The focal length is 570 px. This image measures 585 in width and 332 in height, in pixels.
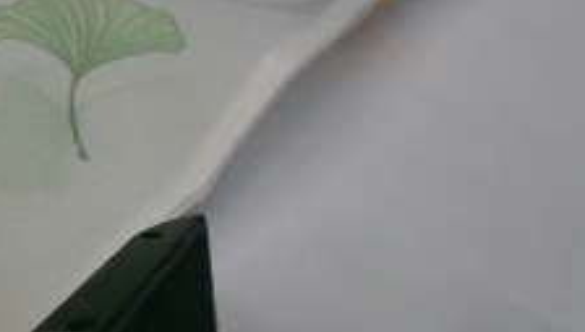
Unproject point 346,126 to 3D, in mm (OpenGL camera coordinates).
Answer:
(20, 14, -206)

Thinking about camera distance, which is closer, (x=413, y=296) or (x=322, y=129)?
(x=413, y=296)

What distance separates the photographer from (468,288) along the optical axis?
157 mm

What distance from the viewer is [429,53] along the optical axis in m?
0.246

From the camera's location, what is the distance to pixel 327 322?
148 mm

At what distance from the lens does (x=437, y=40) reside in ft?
0.835

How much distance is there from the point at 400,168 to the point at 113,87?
0.100m

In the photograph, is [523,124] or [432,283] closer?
[432,283]

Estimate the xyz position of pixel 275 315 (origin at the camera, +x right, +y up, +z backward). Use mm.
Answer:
(-4, -39, -149)

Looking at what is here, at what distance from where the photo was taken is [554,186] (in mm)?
190

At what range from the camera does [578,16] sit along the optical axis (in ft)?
0.928

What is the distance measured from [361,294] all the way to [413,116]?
0.084 meters

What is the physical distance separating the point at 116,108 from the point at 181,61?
0.031 metres

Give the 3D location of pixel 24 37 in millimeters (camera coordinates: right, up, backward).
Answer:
(-91, 43, -213)

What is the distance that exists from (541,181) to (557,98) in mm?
56

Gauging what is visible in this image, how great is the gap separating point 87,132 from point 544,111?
169 mm

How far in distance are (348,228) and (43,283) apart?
83 millimetres

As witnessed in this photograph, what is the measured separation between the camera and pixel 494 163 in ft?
0.646

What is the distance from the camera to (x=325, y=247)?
166 mm

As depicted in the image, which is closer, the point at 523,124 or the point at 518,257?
the point at 518,257

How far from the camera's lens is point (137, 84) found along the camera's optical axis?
0.666 feet
